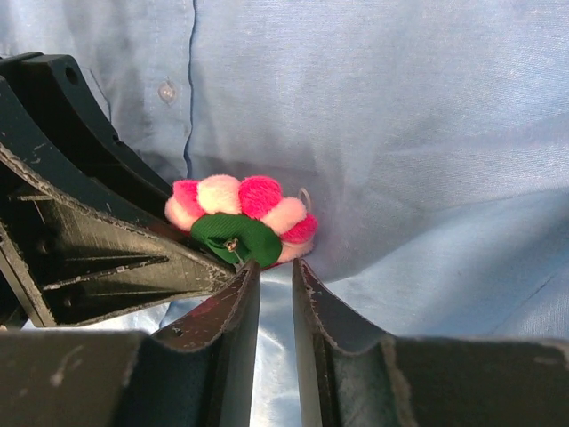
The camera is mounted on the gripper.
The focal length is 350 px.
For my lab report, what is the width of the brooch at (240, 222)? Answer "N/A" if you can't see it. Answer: ~3.7 centimetres
